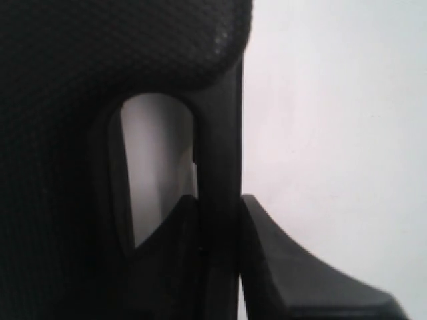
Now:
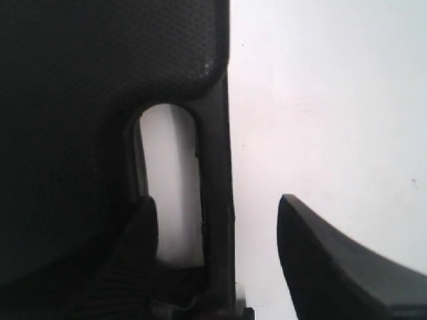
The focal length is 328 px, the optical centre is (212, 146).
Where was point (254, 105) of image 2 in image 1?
[387, 68]
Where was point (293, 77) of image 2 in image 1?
out of view
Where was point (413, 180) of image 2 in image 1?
out of view
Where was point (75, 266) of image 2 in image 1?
on the gripper
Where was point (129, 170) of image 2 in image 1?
moved
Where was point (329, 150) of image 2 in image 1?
out of view
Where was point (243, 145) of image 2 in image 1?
[366, 116]
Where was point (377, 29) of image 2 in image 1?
out of view
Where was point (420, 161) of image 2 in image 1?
out of view
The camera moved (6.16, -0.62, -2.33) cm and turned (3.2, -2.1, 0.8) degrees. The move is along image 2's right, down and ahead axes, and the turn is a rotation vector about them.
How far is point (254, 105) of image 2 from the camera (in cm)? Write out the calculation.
Match in image 1: (387, 68)
Lens distortion: small
Corrected for the turn = (387, 68) rotated by (-3.2, 2.1, -0.8) degrees = (400, 83)
Shift in x = 400 − 254 = 146 px
Pixels from centre = 400 − 212 = 188 px
Depth = (focal length × move right − pixels from centre × move ahead) ÷ shift = (328 × 6.16 − 188 × (-2.33)) ÷ 146 = (2020.48 − (-438.04)) ÷ 146 = 2458.52 ÷ 146 = 16.8 cm
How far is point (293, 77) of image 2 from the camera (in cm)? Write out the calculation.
Match in image 1: out of view, so can't triangulate
Depth ≈ 17.0 cm
